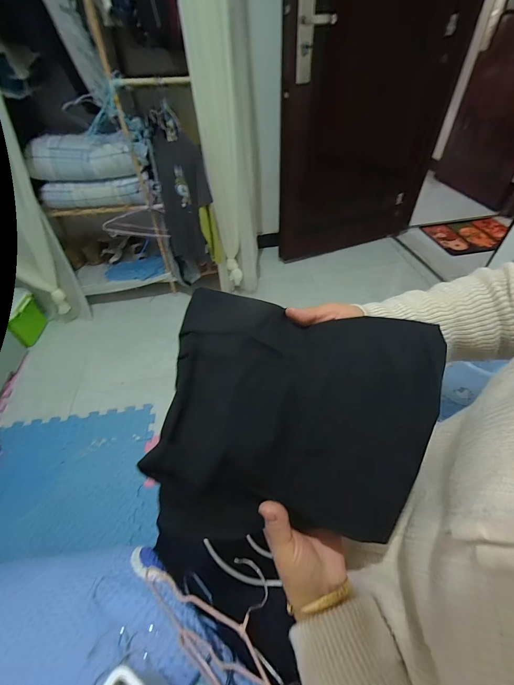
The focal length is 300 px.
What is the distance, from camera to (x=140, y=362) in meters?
1.299

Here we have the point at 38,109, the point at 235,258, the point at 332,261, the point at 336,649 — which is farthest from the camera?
the point at 332,261

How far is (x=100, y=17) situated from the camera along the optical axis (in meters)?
0.934

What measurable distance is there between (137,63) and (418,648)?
164.7 centimetres

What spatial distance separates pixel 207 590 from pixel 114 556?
0.657 feet

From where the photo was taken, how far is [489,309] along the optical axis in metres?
0.321

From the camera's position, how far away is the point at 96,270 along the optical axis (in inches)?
60.81

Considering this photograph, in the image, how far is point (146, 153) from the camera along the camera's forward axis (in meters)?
1.178

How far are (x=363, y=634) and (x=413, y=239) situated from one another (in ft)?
7.118

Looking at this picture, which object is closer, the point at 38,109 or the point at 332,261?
the point at 38,109

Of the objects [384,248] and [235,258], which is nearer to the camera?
[235,258]

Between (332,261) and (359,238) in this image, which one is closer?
(332,261)

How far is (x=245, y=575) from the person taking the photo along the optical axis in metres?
0.361

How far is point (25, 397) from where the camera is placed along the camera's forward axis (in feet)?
4.004

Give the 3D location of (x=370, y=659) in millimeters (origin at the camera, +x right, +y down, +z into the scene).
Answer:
(85, 238, 224)

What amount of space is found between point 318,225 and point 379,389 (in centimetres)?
179.2

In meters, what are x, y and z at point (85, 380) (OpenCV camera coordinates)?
(-0.718, 0.157, 1.246)

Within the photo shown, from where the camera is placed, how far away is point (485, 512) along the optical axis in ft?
0.553

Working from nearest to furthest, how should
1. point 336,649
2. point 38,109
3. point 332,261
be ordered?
point 336,649 → point 38,109 → point 332,261

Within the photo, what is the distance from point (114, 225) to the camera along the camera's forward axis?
1.260 meters

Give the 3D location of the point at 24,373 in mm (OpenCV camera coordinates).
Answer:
(-1013, 134, 1297)

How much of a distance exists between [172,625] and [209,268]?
4.528 feet

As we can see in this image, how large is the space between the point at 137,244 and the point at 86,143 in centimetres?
54.9
